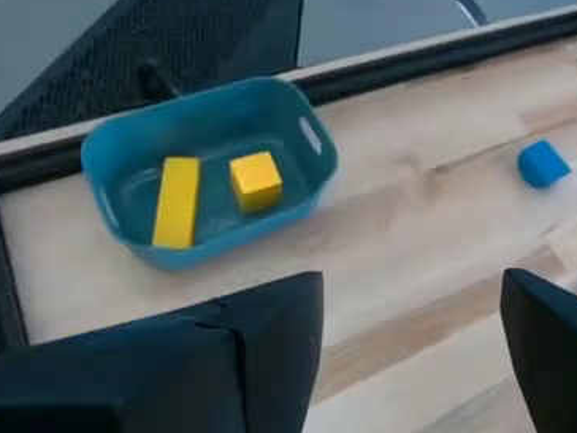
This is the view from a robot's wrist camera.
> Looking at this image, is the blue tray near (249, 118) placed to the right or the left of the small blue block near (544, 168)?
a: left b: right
a: left
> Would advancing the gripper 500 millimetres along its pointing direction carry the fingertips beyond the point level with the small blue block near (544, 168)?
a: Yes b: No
a: Yes
